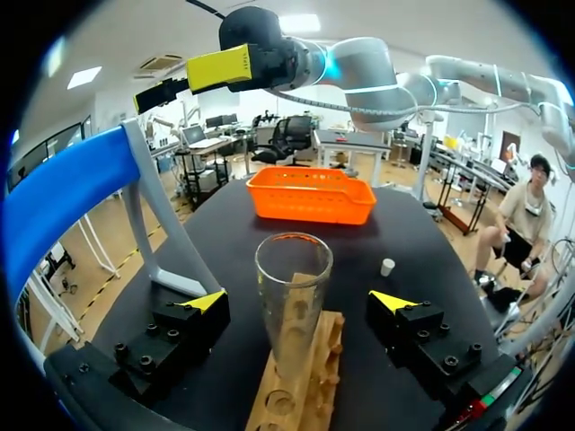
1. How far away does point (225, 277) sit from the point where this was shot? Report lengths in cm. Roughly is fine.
30cm
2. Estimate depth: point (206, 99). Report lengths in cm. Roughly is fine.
459cm
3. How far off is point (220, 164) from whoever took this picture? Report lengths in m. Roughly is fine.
2.46m
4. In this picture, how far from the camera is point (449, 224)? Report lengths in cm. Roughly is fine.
181cm
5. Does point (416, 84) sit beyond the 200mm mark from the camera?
yep
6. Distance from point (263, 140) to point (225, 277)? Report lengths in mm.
3903mm
